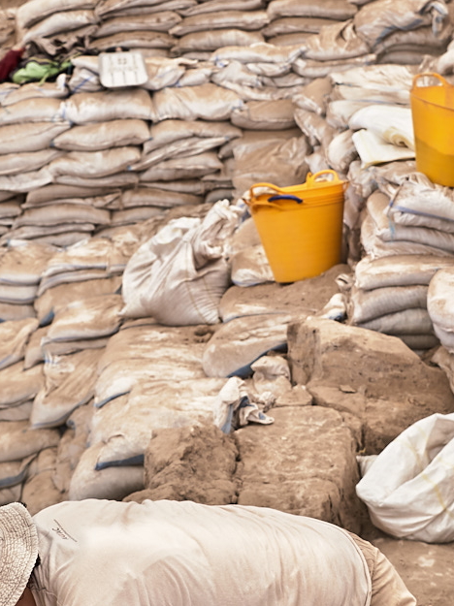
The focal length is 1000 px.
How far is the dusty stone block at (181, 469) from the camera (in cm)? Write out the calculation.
Edge pixels: (124, 497), (236, 497)
True span ≈ 35.1 cm
Apparent span = 236 − 124 = 112 px
Depth = focal length × true span / apparent span = 1000 × 35.1 / 112 = 313.4 cm
